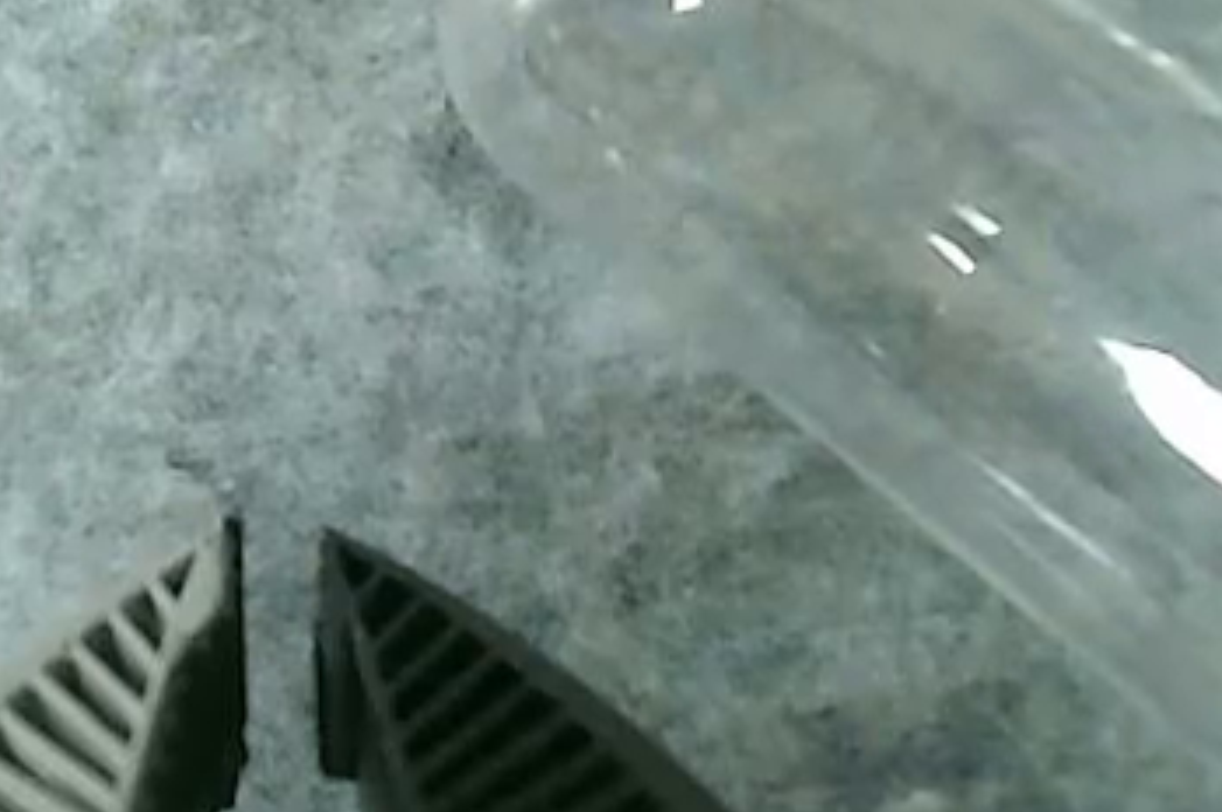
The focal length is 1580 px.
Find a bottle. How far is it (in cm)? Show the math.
Position in the image: (1167, 383)
Opposite edges: (795, 418), (1102, 23)
Size in the image = sqrt((1102 - 795)**2 + (418 - 23)**2) = 500 px
Actual size ~ 4.7 cm
Distance = focal length * actual size / size in the image = 1580 * 4.7 / 500 = 14.9 cm
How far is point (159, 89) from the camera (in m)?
0.159
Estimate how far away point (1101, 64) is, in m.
0.146
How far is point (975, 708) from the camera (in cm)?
13.7
